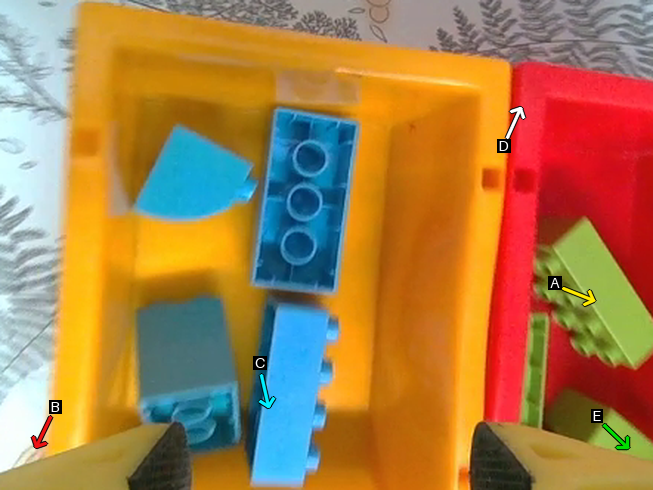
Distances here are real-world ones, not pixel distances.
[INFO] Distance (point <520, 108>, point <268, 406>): 0.127 m.
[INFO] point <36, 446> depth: 0.216 m.
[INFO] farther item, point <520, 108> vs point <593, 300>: Point <593, 300>.
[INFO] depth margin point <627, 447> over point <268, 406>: 0.035 m.
